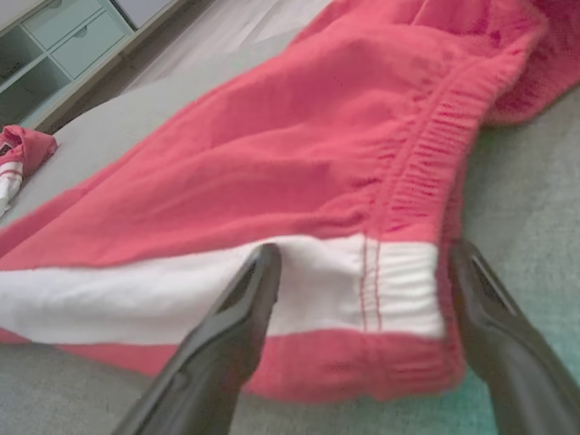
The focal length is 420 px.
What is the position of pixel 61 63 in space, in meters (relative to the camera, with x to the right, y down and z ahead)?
(-1.015, -0.693, 2.042)

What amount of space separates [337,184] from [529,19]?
90 mm

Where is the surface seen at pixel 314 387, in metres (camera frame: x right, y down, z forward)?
(0.006, 0.044, 0.107)

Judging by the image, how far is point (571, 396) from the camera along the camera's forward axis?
0.190ft

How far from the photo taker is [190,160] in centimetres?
15.7

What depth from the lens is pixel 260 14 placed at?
2.020 m

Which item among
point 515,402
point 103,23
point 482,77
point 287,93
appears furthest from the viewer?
point 103,23

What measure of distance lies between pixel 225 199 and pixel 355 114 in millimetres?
54

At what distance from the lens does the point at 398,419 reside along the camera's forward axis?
4.01 inches

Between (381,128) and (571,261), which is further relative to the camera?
(381,128)

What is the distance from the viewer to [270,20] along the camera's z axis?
6.128ft

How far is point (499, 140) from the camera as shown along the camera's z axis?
137 millimetres

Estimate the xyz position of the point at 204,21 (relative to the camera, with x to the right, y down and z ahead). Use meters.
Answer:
(-0.479, -1.122, 2.499)

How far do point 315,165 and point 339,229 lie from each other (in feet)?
0.086

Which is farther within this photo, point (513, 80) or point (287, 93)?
point (287, 93)

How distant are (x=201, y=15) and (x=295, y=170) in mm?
2878

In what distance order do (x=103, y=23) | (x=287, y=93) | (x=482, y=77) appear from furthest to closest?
(x=103, y=23) → (x=287, y=93) → (x=482, y=77)

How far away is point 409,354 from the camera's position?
9.1 centimetres

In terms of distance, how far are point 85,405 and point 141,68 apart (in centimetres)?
252.3

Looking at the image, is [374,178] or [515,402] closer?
[515,402]

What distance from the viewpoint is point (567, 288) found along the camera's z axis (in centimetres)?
9.6

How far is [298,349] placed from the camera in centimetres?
11.2

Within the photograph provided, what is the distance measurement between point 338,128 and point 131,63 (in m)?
2.770
